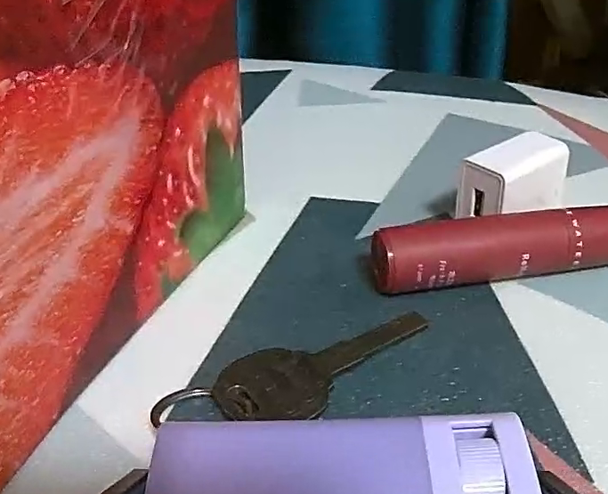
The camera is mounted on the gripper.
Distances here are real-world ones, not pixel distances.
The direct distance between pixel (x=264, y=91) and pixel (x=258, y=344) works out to 258 mm.
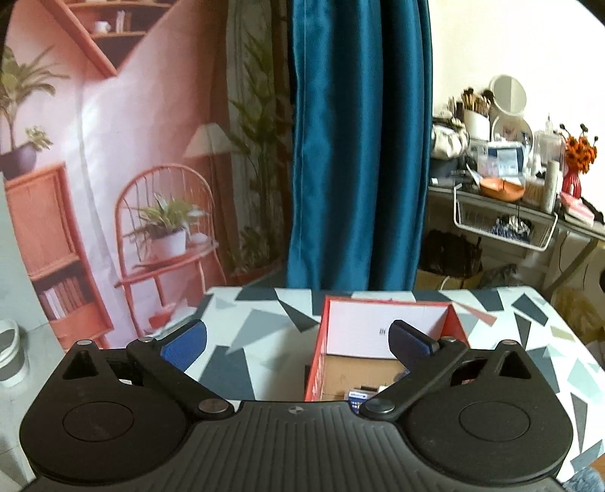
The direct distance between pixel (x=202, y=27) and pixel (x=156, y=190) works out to 667 mm.
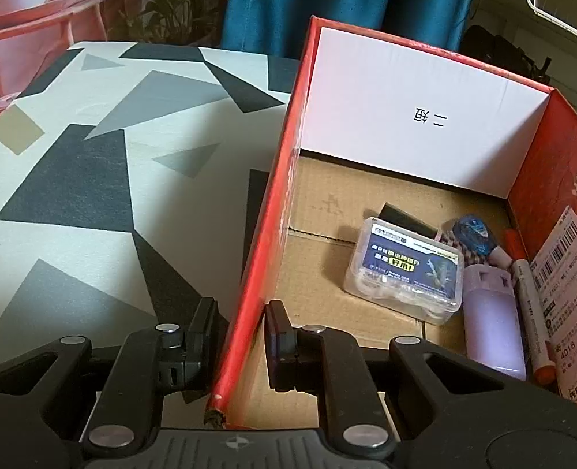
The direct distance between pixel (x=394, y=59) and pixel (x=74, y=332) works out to 305 mm.
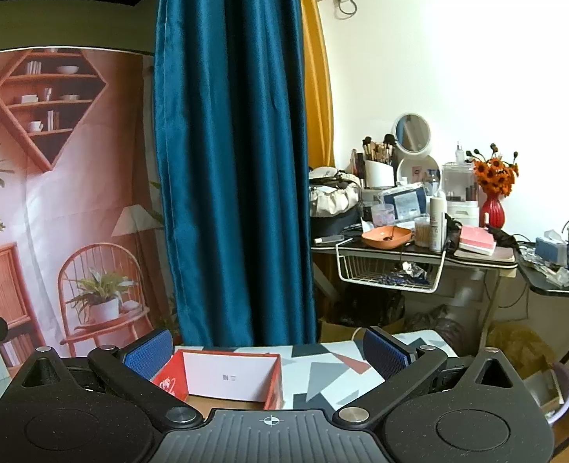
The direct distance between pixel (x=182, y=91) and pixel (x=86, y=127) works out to 630 mm.
